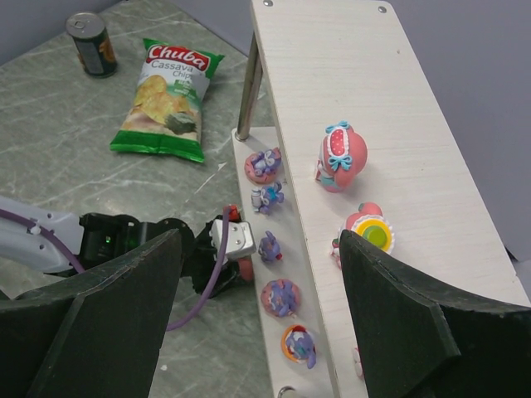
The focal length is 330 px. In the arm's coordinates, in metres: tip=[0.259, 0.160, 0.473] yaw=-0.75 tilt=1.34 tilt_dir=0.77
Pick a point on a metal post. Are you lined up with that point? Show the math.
Metal post: pixel (253, 74)
Going straight down, the gripper lands at: (224, 326)
Offset right in the picture ≈ 0.013 m
Offset up in the picture ≈ 0.336 m
Picture right, in the arm's axes = (cos(yaw), sin(yaw)) = (cos(-0.75), sin(-0.75)) = (0.732, -0.682)
Picture up, in the arm's axes = (-sin(yaw), cos(yaw)) = (0.682, 0.732)
Move = offset right × picture right + offset up × picture up = 0.013 × (0.732, -0.682) + 0.336 × (0.682, 0.732) = (0.239, 0.237) m
Target = tip + move = (0.259, 0.160) + (0.239, 0.237) = (0.498, 0.397) m
Distance to move = √(0.239² + 0.237²) = 0.337 m
Lined up (within 0.02 m)? 0.337 ≥ 0.02, so no
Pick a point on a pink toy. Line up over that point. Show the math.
Pink toy: pixel (342, 161)
Going straight down, the gripper lands at: (224, 326)
Offset right in the picture ≈ 0.073 m
Offset up in the picture ≈ 0.090 m
Picture right, in the arm's axes = (cos(yaw), sin(yaw)) = (cos(-0.75), sin(-0.75)) = (0.732, -0.682)
Picture up, in the arm's axes = (-sin(yaw), cos(yaw)) = (0.682, 0.732)
Move = offset right × picture right + offset up × picture up = 0.073 × (0.732, -0.682) + 0.090 × (0.682, 0.732) = (0.115, 0.016) m
Target = tip + move = (0.259, 0.160) + (0.115, 0.016) = (0.374, 0.176) m
Distance to move = √(0.115² + 0.016²) = 0.116 m
Lined up already (within 0.02 m)? 0.116 ≥ 0.02, so no
